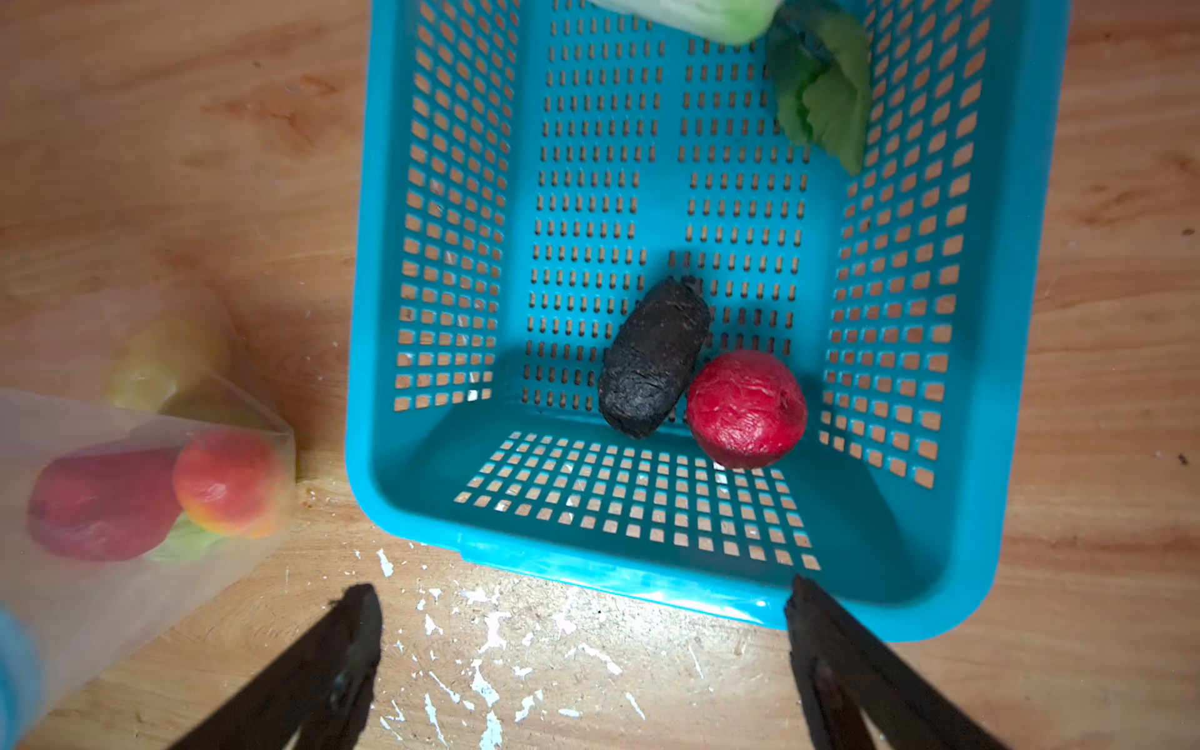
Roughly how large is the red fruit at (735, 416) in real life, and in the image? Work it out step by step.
Actual size ≈ 5.8 cm
Edges: (697, 442), (794, 377)
Size in pixels = √((794 − 697)² + (442 − 377)²) = 117 px
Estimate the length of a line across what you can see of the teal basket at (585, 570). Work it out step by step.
Actual size ≈ 26.5 cm
Edges: (355, 282), (1029, 324)
Size in pixels = √((1029 − 355)² + (324 − 282)²) = 675 px
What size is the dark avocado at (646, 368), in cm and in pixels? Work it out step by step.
Actual size ≈ 8.7 cm
Edges: (610, 425), (698, 290)
Size in pixels = √((698 − 610)² + (425 − 290)²) = 161 px
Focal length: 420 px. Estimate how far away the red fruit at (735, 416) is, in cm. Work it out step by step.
Distance = focal length × actual size / size in pixels = 420 × 5.8 / 117 = 20.8 cm
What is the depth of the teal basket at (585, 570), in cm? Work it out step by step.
Distance = focal length × actual size / size in pixels = 420 × 26.5 / 675 = 16.5 cm
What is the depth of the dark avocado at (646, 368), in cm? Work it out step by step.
Distance = focal length × actual size / size in pixels = 420 × 8.7 / 161 = 22.7 cm
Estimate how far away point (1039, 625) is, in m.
0.232
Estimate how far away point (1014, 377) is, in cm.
14.3
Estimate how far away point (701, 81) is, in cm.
26.1
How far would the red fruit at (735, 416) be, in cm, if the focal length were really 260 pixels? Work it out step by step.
Distance = focal length × actual size / size in pixels = 260 × 5.8 / 117 = 12.9 cm
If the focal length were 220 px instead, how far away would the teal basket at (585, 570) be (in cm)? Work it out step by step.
Distance = focal length × actual size / size in pixels = 220 × 26.5 / 675 = 8.6 cm
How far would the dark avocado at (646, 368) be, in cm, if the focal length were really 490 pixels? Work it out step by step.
Distance = focal length × actual size / size in pixels = 490 × 8.7 / 161 = 26.5 cm
